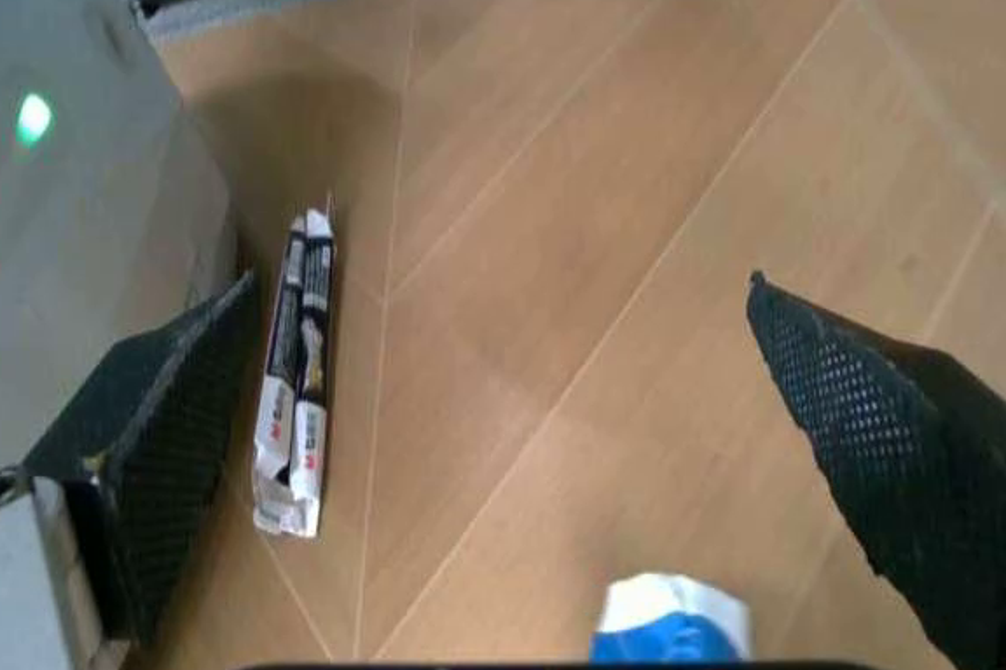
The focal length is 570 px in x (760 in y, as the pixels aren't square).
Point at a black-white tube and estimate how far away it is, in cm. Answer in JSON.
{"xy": [297, 376], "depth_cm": 37.9}
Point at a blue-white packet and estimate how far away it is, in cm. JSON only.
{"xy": [668, 630], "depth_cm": 22.6}
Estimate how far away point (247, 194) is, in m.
0.538
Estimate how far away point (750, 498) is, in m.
0.289
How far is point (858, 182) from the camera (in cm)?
36.6
